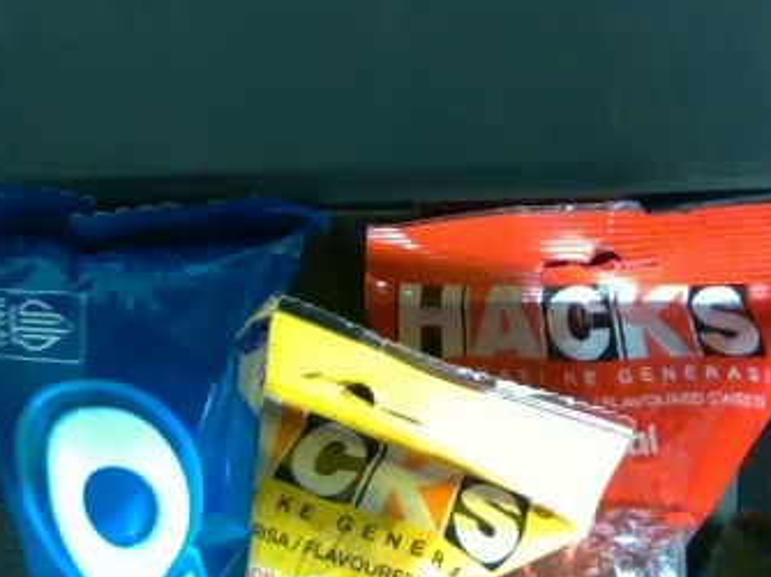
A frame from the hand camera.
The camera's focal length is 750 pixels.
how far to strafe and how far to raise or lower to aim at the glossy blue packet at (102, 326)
Left 3.5 centimeters, up 2.1 centimeters.
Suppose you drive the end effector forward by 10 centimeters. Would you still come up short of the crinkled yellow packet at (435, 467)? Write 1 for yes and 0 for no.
0
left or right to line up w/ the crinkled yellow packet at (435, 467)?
Right.
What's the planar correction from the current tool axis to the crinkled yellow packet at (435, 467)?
Right 1.6 centimeters, down 3.0 centimeters.
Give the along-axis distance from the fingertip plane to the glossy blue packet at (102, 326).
1.9 centimeters.
